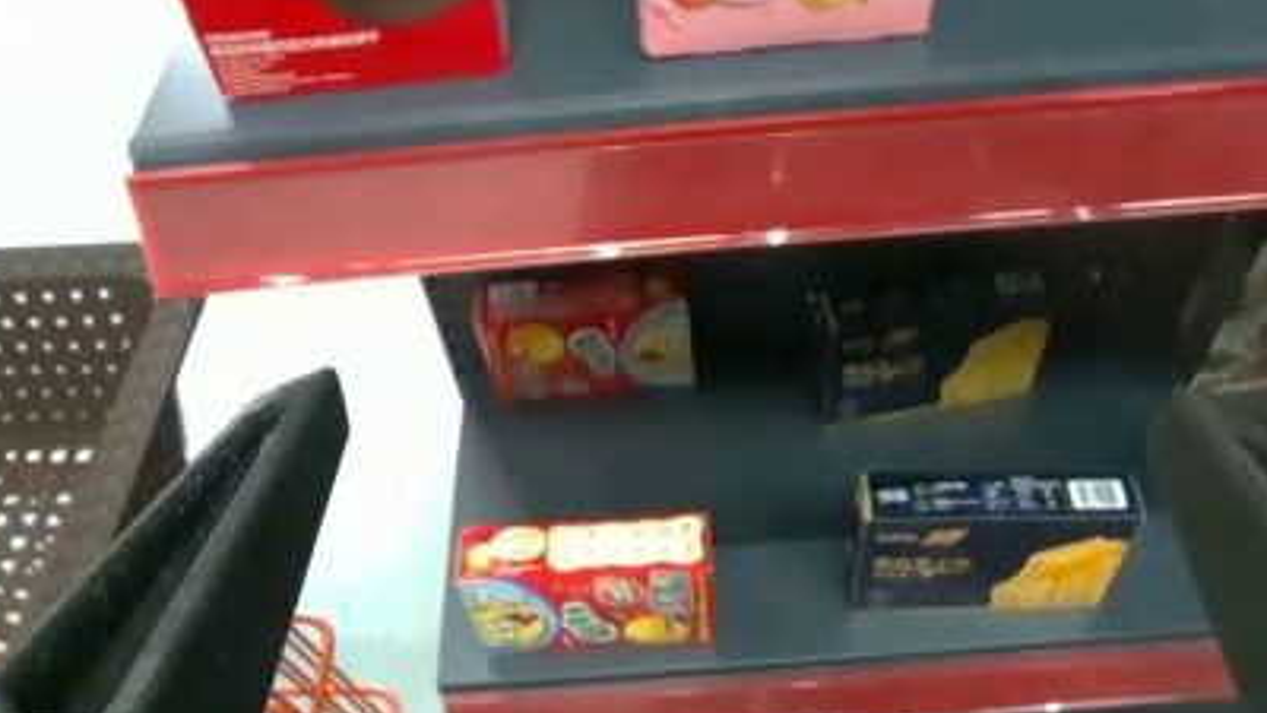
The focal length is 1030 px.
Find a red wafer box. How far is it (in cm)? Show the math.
Location: (597, 584)
Edges: (457, 588), (710, 579)
Size in the image = √((710 − 457)² + (588 − 579)²) = 253 px
Physical size ≈ 15.9 cm
Depth = focal length × physical size ÷ size in the image = 1030 × 15.9 ÷ 253 = 64.7 cm
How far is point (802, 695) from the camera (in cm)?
70.9
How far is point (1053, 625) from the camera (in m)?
0.680
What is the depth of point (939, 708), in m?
0.713
